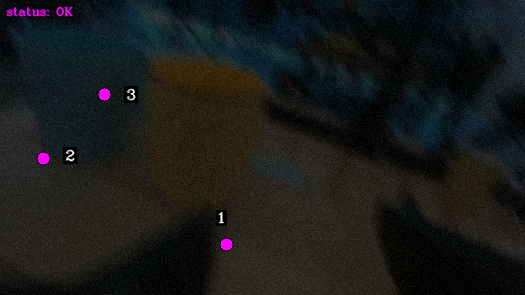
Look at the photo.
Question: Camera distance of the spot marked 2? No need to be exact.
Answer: 28 centimeters

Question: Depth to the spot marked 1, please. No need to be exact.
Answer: 24 centimeters

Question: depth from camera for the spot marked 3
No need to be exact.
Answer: 26 centimeters

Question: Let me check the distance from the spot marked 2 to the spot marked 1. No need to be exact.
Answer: 18 centimeters

